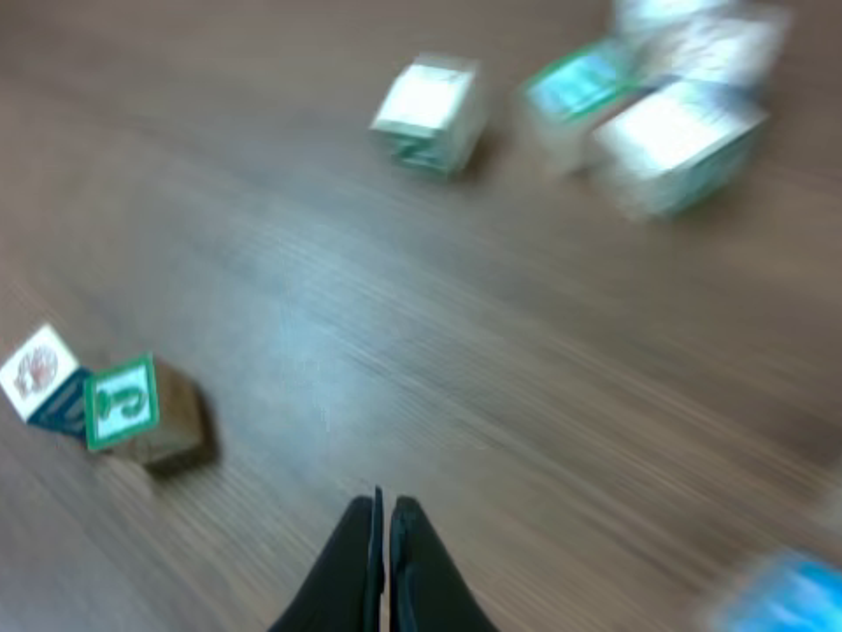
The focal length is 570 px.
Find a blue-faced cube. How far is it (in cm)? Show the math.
Position in the image: (42, 376)
Endpoints: (19, 416), (82, 365)
Size in pixels = √((82 − 19)² + (416 − 365)²) = 81 px
Physical size ≈ 2.9 cm
Depth = focal length × physical size / size in pixels = 570 × 2.9 / 81 = 20.4 cm
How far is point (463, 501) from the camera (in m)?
0.184
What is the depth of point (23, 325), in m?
0.271
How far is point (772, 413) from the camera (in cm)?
17.1
